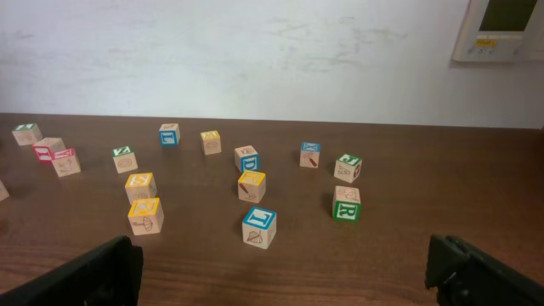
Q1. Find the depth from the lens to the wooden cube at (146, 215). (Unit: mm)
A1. Approx. 314 millimetres.

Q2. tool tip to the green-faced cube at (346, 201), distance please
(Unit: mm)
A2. Approx. 263 millimetres.

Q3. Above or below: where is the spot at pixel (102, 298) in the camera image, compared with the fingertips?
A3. Below.

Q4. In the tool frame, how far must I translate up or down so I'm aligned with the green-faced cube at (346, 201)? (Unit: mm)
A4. 124 millimetres down.

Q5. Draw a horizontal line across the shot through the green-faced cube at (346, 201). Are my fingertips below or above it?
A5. Below.

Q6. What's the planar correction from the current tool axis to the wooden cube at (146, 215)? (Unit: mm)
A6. 142 millimetres to the left, 126 millimetres down.

